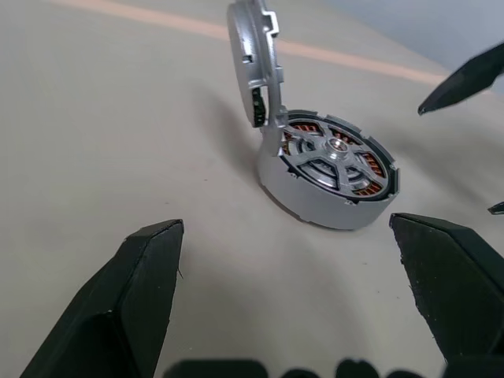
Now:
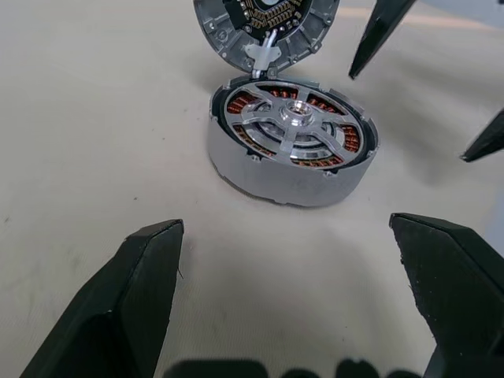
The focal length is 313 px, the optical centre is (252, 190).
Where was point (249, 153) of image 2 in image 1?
moved
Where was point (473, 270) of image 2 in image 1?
on the gripper
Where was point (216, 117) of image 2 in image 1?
moved
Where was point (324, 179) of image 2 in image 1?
moved
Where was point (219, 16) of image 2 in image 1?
moved
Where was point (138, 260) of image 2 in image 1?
on the gripper
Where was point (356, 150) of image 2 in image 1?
moved
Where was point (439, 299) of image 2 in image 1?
on the gripper
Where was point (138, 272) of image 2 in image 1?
on the gripper
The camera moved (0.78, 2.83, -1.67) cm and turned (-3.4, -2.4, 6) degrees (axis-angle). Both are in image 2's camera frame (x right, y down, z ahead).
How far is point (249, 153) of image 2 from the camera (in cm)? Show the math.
Same point in image 1: it moved, so can't triangulate
Depth by eye ≈ 13.0 cm
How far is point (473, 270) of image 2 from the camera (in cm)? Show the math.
Same point in image 1: it moves with the camera, so can't triangulate
Depth by eye ≈ 6.5 cm
